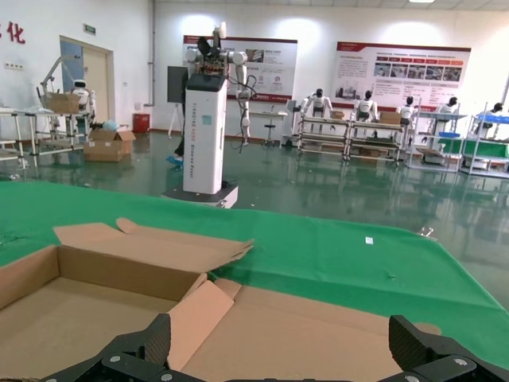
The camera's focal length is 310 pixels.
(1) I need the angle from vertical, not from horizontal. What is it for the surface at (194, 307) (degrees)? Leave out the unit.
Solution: 41
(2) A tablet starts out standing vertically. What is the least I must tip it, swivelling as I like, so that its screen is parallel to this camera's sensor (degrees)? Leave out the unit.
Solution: 16
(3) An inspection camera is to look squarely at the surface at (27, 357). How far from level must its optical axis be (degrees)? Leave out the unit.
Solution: 87
